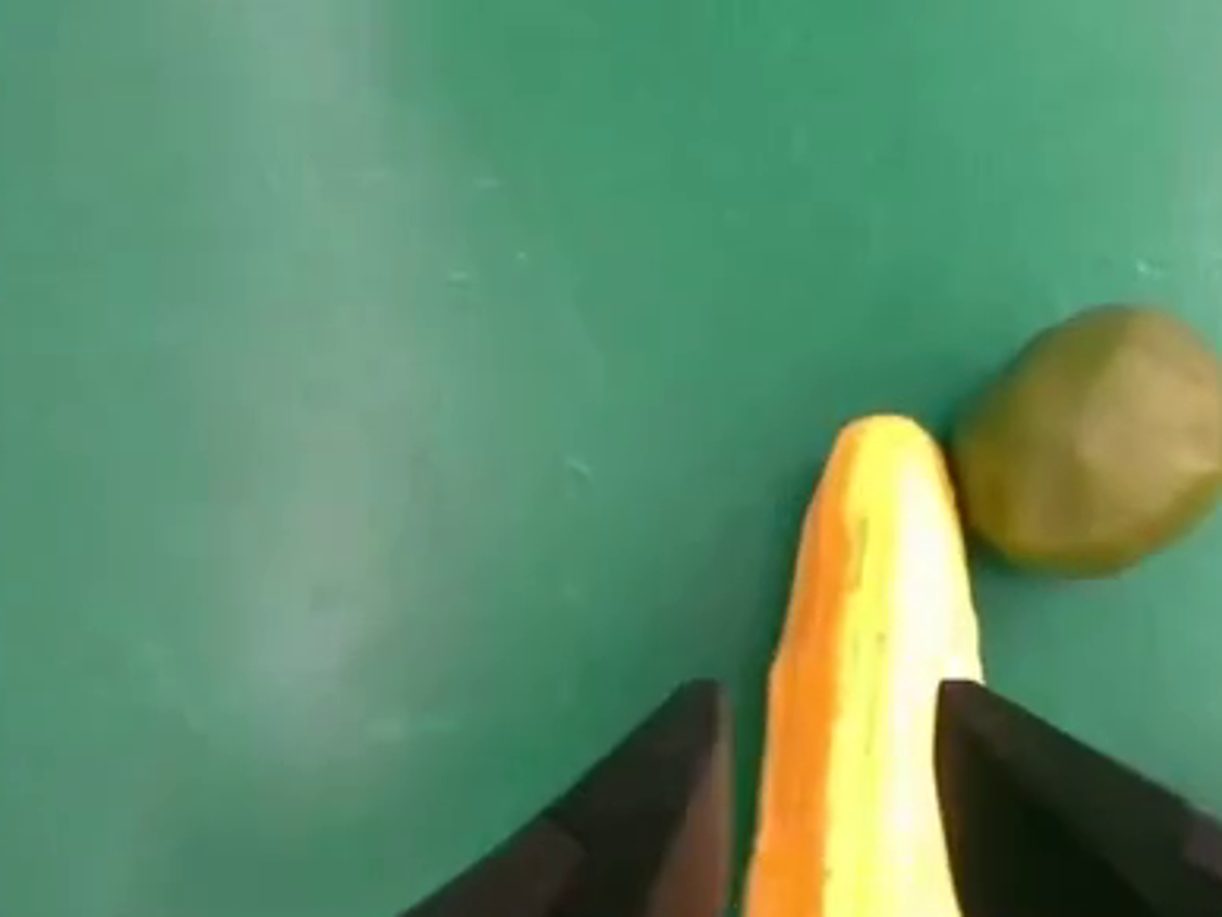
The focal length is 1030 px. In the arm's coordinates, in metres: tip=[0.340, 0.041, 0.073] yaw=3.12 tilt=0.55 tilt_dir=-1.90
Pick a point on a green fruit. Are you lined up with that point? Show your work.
Green fruit: at (1094, 452)
Going straight down, the gripper lands at: (762, 733)
Error right in the picture: about 0.053 m
Error up in the picture: about 0.046 m
Picture right, in the arm's axes = (cos(yaw), sin(yaw)) = (cos(3.12), sin(3.12)) = (-1.000, 0.022)
Picture up, in the arm's axes = (-sin(yaw), cos(yaw)) = (-0.022, -1.000)
Move = error right * picture right + error up * picture up = 0.053 * (-1.000, 0.022) + 0.046 * (-0.022, -1.000) = (-0.054, -0.045) m
Target = tip + move = (0.340, 0.041) + (-0.054, -0.045) = (0.286, -0.004) m
Length of the move = sqrt((-0.054)^2 + (-0.045)^2) = 0.070 m
Lined up (within 0.02 m)? 0.070 >= 0.02, so no
